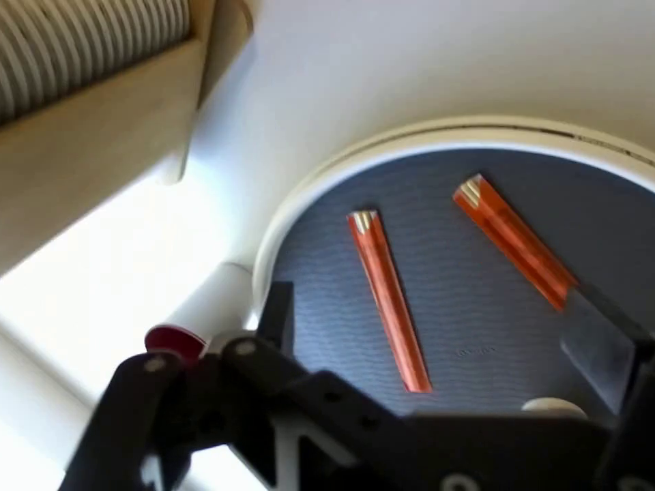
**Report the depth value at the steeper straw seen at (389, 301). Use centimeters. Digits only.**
46.9

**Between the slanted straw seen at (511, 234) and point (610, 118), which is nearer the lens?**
point (610, 118)

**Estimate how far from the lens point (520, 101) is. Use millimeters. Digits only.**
332

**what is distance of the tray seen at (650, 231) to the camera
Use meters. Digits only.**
0.344

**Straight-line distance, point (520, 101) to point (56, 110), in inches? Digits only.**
10.9

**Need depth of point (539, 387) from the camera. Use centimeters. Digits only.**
46.4

